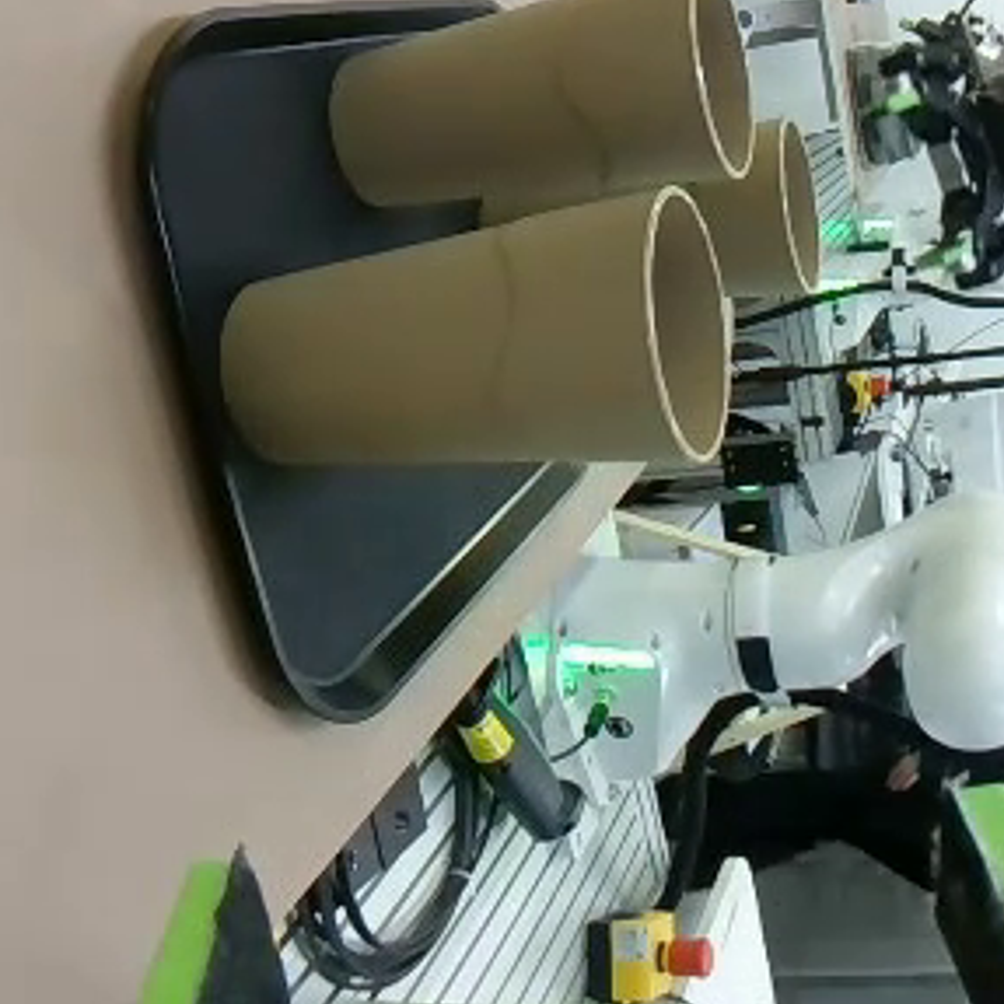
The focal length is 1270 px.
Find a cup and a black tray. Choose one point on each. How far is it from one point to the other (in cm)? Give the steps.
Cup: at (596, 92), depth ≈ 45.6 cm
Black tray: at (355, 564), depth ≈ 48.8 cm
Offset across the image ≈ 20.2 cm
Depth offset = 48.8 - 45.6 = 3.2 cm
Total distance = √(offset across the image² + depth offset²) = √(20.2² + 3.2²) = 20.5 cm
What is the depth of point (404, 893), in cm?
76.1
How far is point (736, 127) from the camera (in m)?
0.506
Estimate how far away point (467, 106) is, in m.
0.477
